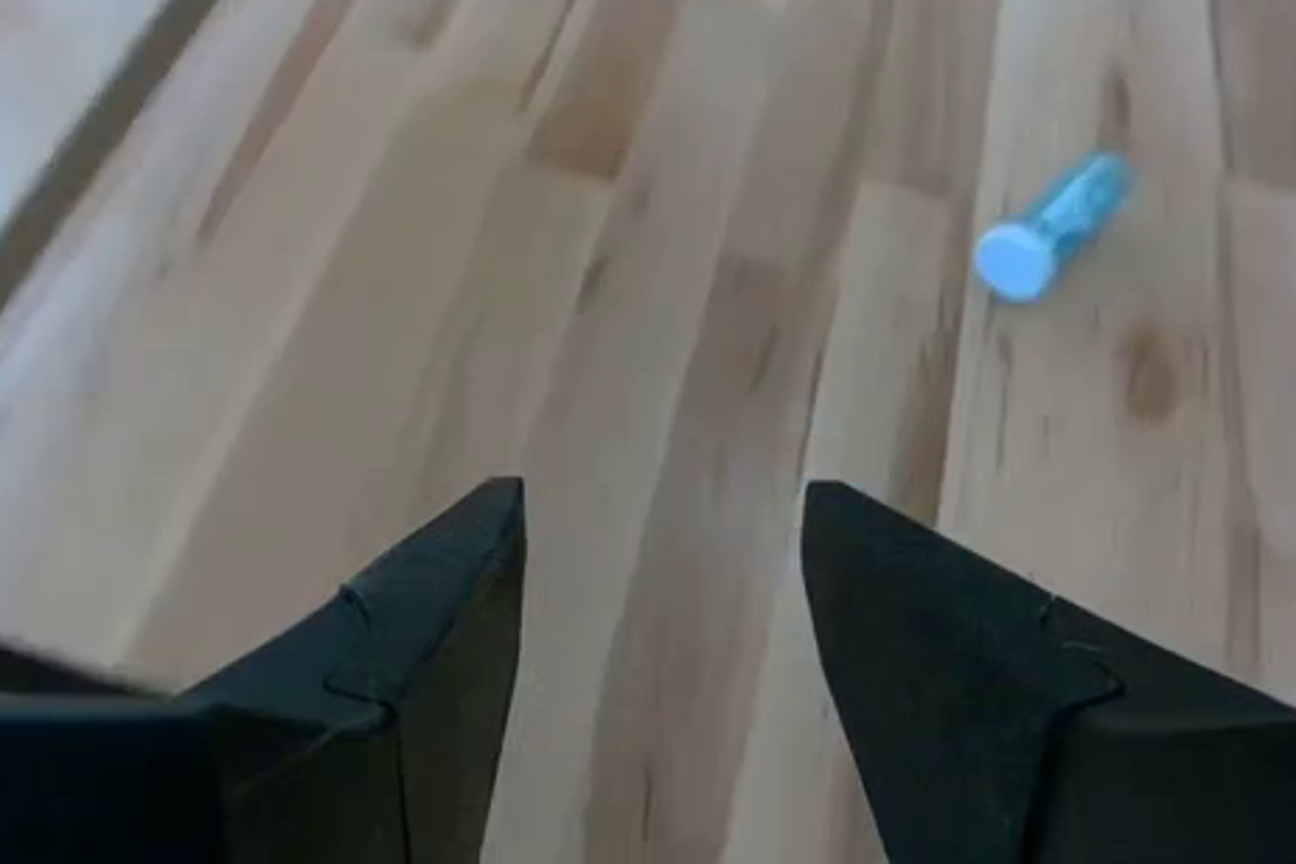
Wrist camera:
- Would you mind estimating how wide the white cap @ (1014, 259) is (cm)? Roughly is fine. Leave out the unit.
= 3
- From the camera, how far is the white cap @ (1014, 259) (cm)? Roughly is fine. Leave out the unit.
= 31
